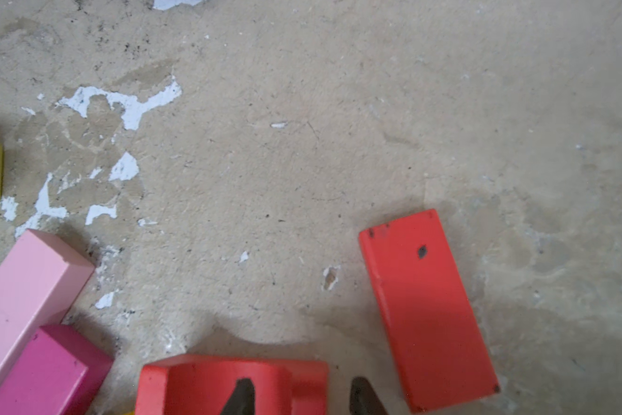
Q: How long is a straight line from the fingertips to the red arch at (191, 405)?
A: ~37 mm
